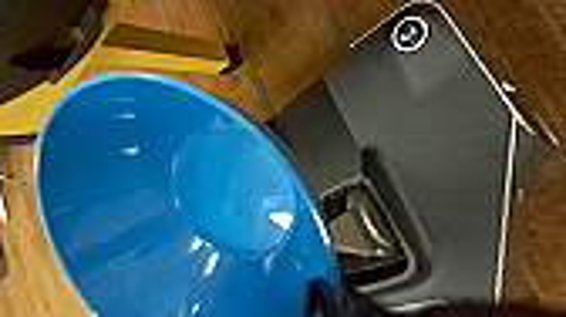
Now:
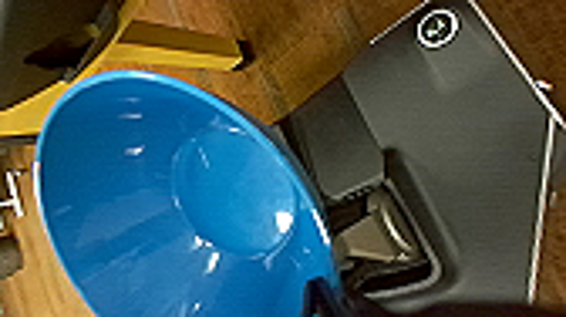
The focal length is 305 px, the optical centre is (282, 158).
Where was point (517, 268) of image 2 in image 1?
[485, 263]
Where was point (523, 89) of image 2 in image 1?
[490, 93]
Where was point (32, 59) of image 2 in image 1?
[16, 60]
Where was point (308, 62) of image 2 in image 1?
[293, 65]
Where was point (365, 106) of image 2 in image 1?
[344, 107]
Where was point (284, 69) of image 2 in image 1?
[270, 72]
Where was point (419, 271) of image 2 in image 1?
[396, 266]
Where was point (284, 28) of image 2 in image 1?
[270, 32]
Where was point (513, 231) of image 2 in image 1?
[482, 225]
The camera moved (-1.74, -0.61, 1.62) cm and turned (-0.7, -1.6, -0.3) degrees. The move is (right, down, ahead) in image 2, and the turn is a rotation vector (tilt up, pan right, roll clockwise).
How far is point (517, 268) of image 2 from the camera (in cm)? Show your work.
In image 1: (485, 263)
Lens distortion: small
With the camera's turn undone = (485, 263) rotated by (0.7, 1.6, 0.3) degrees = (496, 262)
Parallax in x = 496 - 517 = -21 px
Pixels from centre = 496 - 282 = 214 px
Depth = (focal length · move right - pixels from centre · move ahead) / parallax = (305 · (-1.74) - 214 · 1.62) / (-21) = (-530.7 - 346.68) / (-21) = -877.38 / (-21) = 41.8 cm
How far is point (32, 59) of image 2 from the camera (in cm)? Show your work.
In image 1: (16, 60)
Lens distortion: small
With the camera's turn undone = (16, 60) rotated by (0.7, 1.6, 0.3) degrees = (30, 57)
Parallax in x = 30 - 32 = -2 px, too small to triangulate
Depth by eye ≈ 29.2 cm
